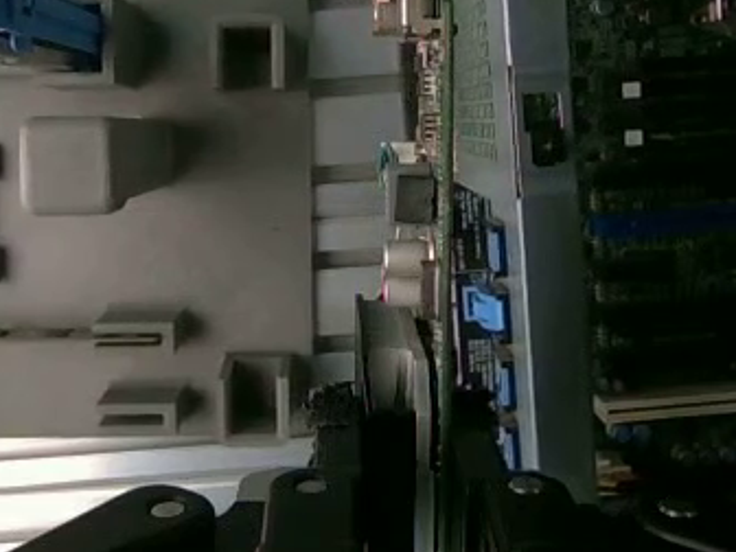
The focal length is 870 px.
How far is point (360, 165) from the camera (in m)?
0.399
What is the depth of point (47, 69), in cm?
33.5
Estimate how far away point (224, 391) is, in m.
0.363
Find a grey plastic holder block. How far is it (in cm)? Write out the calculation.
Pixel: (132, 408)
Opposite edges: (97, 409), (182, 409)
Size in pixels = 182 − 97 = 85 px
True size ≈ 3.8 cm
Depth = focal length × true size ÷ size in pixels = 870 × 3.8 ÷ 85 = 38.9 cm
